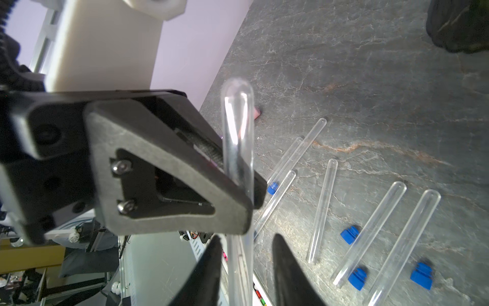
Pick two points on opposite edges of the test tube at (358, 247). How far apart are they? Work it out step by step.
True size ≈ 15.5 cm
Edge pixels: (335, 284), (401, 182)
Apparent size = sqrt((401 - 335)^2 + (284 - 182)^2) = 121 px
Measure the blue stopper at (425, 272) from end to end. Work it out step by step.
True size ≈ 2.0 cm
Edge pixels: (419, 284), (429, 266)
Apparent size = sqrt((429 - 419)^2 + (284 - 266)^2) = 21 px
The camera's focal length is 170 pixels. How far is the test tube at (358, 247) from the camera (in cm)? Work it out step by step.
Distance = focal length * true size / apparent size = 170 * 15.5 / 121 = 21.8 cm
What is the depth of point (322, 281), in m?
0.246
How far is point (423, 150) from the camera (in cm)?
21.2
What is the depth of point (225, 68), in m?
0.571
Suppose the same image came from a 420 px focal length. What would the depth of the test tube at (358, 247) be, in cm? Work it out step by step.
Distance = focal length * true size / apparent size = 420 * 15.5 / 121 = 53.8 cm
